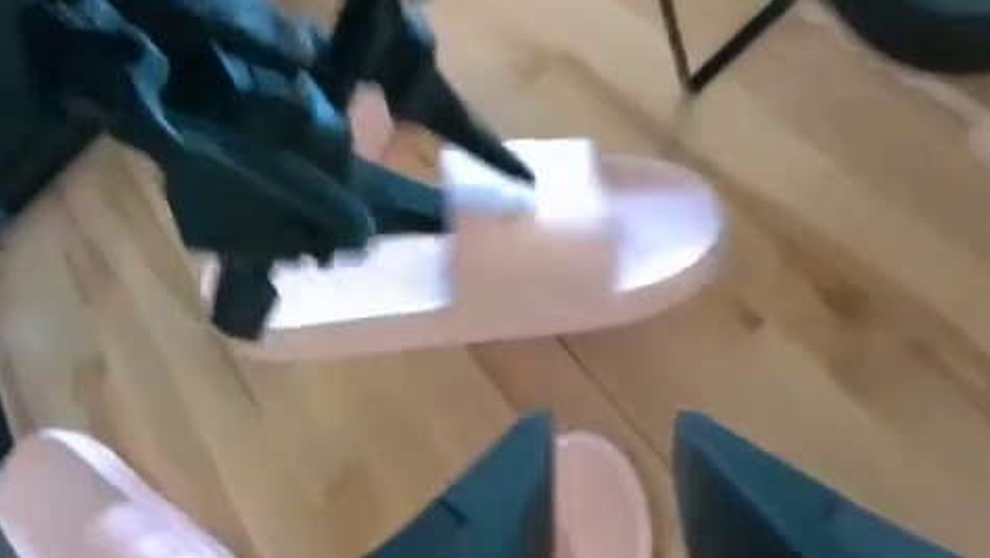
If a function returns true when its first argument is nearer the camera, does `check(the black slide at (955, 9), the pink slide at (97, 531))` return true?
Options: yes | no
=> yes
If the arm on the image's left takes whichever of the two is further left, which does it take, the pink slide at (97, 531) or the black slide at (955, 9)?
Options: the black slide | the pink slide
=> the pink slide
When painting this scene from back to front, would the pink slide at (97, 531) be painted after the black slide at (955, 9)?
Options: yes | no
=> no
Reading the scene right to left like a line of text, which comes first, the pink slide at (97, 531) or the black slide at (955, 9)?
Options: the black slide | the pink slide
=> the black slide
